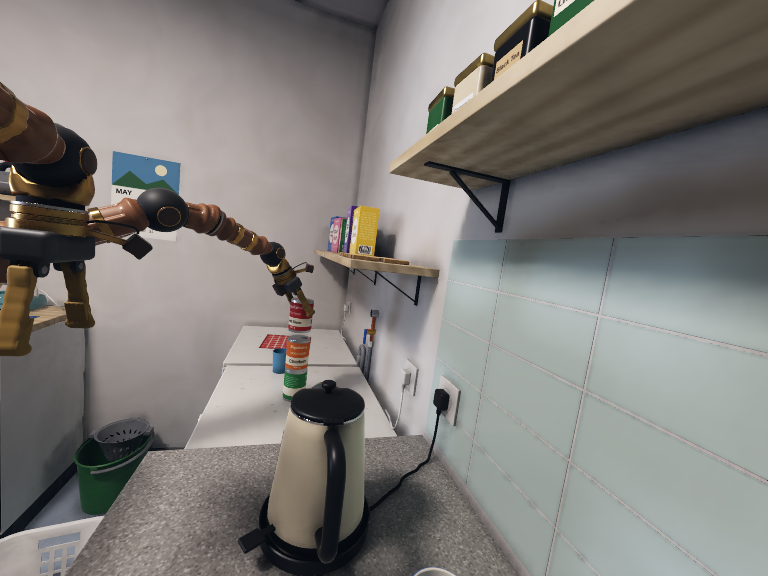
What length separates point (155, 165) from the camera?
1631 millimetres

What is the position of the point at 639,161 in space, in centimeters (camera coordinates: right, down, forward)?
(30.1, -14.9, 36.3)

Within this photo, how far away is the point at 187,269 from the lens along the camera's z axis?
5.721 ft

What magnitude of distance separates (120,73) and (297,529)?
215.1 centimetres

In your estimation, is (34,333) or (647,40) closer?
(647,40)

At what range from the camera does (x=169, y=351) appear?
1.775 metres

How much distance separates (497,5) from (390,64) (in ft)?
3.135

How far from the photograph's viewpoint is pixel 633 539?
1.094 ft

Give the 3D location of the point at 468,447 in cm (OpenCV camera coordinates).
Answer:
(17.2, 32.4, 62.7)

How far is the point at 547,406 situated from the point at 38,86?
7.899ft

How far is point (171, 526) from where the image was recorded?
1.584 ft

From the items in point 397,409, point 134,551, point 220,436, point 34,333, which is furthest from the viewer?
point 34,333

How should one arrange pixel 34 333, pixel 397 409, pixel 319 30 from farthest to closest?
pixel 319 30, pixel 34 333, pixel 397 409

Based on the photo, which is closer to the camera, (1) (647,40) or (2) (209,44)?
(1) (647,40)

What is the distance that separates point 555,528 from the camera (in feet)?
1.396

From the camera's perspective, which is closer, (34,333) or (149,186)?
(34,333)

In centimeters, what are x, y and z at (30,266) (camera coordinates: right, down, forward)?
(-38.4, -2.3, 33.6)

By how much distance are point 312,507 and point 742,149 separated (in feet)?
2.077

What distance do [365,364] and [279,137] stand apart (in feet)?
4.515

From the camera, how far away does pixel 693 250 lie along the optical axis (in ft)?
1.004

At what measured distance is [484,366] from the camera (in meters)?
0.601

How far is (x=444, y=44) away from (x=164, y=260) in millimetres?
1699

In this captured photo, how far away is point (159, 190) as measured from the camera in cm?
64.3
